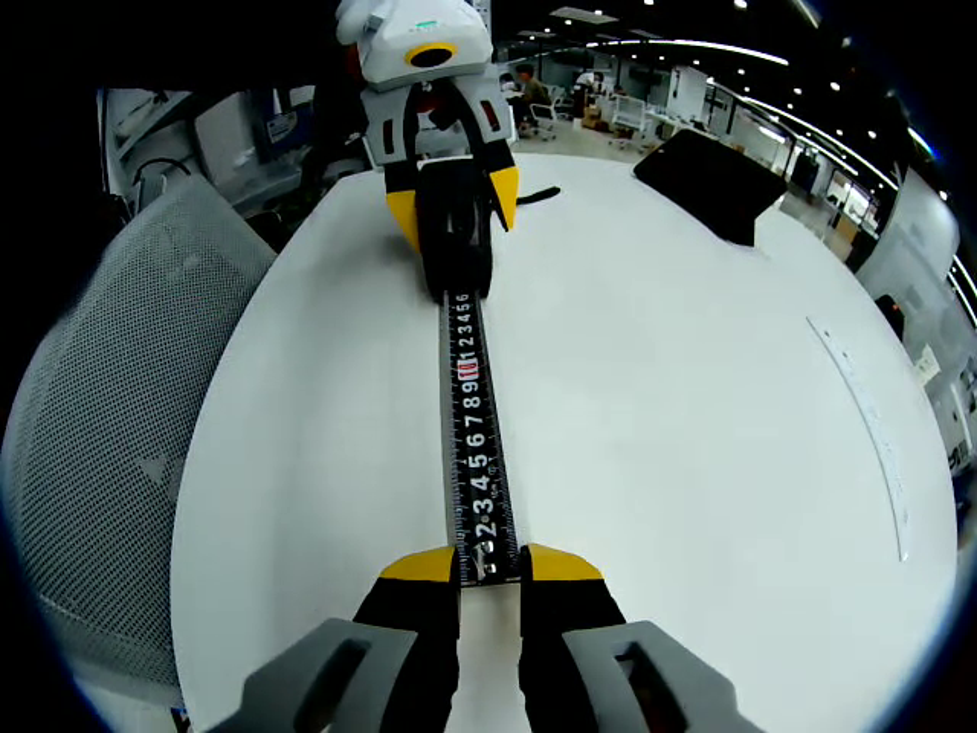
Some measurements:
required jaw opening for the tape measure = 2.5 cm
